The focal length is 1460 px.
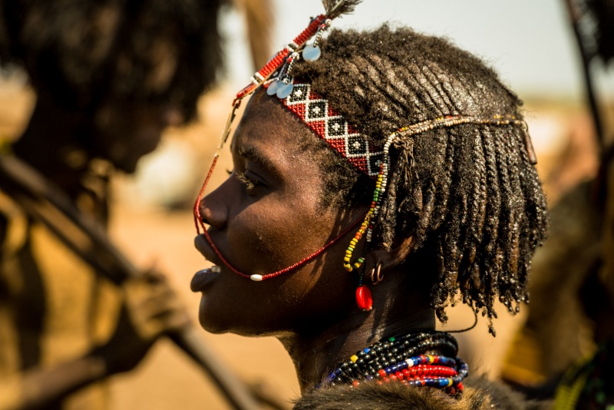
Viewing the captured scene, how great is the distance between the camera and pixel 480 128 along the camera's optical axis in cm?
370

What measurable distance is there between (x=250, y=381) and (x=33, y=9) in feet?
10.7

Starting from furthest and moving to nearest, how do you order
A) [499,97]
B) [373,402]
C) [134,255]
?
[134,255], [499,97], [373,402]

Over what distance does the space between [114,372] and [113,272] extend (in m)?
0.89

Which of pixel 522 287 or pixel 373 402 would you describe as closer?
pixel 373 402

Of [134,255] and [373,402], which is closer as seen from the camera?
[373,402]

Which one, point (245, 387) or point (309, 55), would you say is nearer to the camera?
point (309, 55)

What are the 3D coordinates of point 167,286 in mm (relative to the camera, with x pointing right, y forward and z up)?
(-880, 9234, -511)

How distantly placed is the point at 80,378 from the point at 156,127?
6.84ft

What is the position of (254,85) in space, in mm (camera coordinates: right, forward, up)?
(-147, 4098, 335)

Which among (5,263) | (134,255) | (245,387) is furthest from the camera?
(134,255)

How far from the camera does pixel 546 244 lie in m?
7.53

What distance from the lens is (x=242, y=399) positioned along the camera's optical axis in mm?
10234

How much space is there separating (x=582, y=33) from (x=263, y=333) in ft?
15.5

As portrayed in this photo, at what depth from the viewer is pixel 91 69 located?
9680mm

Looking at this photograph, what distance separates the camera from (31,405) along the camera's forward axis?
7867 mm

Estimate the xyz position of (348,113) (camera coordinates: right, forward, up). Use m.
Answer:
(0.11, 3.69, 0.23)

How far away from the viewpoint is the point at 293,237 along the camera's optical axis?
148 inches

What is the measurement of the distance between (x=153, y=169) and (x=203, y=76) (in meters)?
21.8

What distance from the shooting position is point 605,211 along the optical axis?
692cm

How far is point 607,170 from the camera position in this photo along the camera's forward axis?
6848mm

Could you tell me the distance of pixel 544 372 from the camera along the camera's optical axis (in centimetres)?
759

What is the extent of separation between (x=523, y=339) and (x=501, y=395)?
3.67 meters
